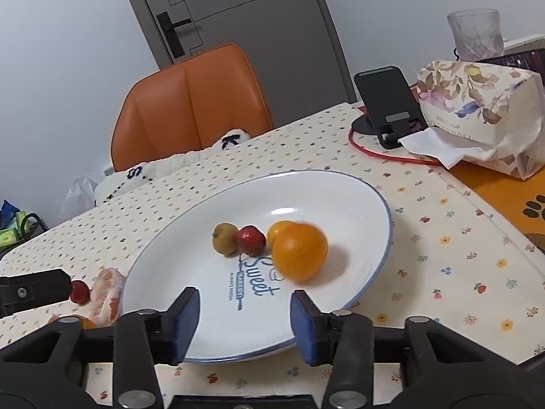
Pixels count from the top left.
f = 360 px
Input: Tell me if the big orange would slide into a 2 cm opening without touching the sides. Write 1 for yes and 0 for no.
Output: 0
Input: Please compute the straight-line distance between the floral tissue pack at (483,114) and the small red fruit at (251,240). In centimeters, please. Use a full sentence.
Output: Between the floral tissue pack and the small red fruit, the distance is 22.6 cm.
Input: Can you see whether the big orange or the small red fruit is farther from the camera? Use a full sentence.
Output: Comparing the small red fruit and the big orange, the more distant object is the small red fruit.
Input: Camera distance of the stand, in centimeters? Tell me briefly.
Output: The stand is at a depth of 39.7 cm.
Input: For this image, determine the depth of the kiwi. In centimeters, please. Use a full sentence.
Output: The distance between the lens and the kiwi is 30.3 cm.
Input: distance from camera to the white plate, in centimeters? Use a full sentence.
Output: By my estimate, the white plate is 26.4 cm from the camera.
